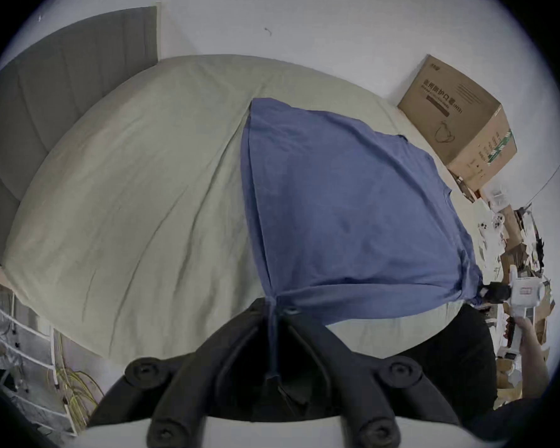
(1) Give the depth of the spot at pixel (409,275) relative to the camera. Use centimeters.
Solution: 21.6
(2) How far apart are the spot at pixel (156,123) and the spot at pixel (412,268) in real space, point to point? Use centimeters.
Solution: 51.7
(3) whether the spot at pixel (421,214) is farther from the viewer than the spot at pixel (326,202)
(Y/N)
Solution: Y
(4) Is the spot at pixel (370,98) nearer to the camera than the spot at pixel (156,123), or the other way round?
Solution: spot at pixel (156,123)
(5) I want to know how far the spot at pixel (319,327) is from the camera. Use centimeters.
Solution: 7.3
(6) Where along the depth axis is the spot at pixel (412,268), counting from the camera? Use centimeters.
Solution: 22.4
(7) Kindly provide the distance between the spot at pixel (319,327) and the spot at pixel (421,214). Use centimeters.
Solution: 35.0
